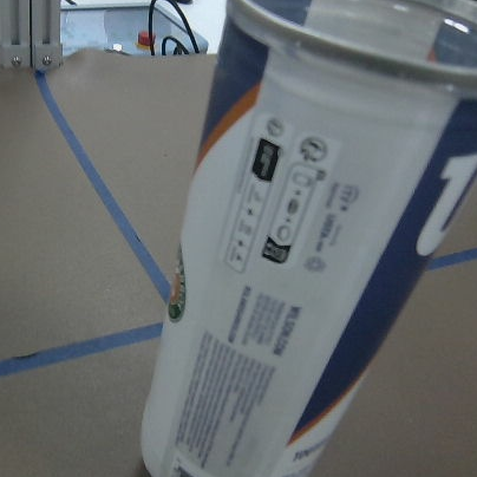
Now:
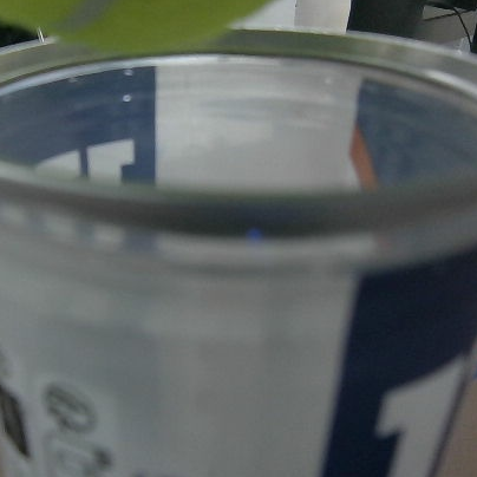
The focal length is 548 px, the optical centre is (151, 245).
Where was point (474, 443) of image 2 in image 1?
[455, 299]
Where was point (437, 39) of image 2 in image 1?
out of view
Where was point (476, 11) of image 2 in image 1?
out of view
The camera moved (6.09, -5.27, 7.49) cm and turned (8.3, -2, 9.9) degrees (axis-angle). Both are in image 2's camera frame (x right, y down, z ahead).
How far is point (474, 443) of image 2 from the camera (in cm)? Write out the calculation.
In image 1: (455, 299)
Lens distortion: small
Corrected for the turn = (455, 299) rotated by (-8.3, 2, -9.9) degrees = (498, 325)
Disparity in y = 325 - 443 = -118 px
Pixels from centre = 325 - 245 = 80 px
Depth = (focal length · move down - pixels from centre · move ahead) / disparity = (548 · (-5.27) - 80 · 7.49) / (-118) = (-2887.96 - 599.2) / (-118) = -3487.16 / (-118) = 29.6 cm
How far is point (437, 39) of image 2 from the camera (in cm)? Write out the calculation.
In image 1: out of view, so can't triangulate
Estimated depth ≈ 98.5 cm
